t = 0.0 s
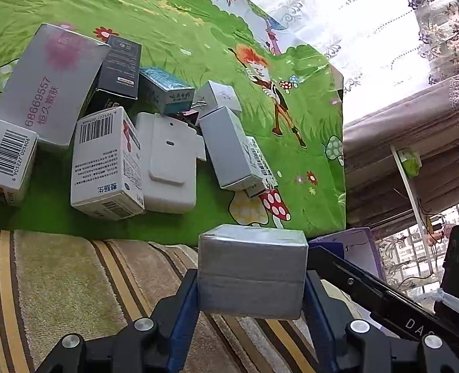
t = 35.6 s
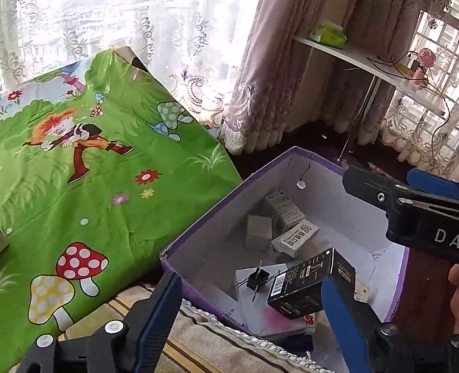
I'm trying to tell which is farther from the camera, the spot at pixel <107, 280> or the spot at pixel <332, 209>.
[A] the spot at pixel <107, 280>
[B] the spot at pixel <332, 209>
[B]
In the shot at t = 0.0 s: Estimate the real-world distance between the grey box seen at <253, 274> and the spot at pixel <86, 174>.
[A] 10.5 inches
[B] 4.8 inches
[B]
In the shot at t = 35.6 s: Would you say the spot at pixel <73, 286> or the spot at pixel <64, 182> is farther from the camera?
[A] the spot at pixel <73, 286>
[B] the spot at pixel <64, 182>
[B]
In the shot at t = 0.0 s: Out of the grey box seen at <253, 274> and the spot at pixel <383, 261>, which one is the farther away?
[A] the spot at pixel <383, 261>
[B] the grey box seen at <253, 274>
[A]
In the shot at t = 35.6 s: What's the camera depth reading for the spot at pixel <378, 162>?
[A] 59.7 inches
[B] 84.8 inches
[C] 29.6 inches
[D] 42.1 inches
[A]
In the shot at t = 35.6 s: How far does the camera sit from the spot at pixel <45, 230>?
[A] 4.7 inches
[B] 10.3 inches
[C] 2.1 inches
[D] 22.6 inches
[B]
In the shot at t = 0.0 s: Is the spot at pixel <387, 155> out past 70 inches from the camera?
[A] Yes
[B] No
[B]
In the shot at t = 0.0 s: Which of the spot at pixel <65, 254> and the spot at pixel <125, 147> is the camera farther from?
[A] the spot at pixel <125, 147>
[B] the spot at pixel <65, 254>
[A]
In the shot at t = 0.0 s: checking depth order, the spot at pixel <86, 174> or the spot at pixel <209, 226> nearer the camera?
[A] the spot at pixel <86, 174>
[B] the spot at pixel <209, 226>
[A]
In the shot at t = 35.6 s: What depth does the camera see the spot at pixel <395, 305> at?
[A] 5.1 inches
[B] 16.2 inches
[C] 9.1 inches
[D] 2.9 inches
[C]
